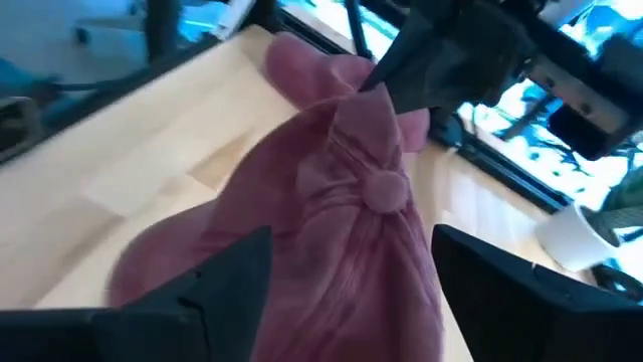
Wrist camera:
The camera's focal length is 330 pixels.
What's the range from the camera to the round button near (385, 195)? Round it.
13 centimeters
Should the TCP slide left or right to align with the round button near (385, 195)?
right
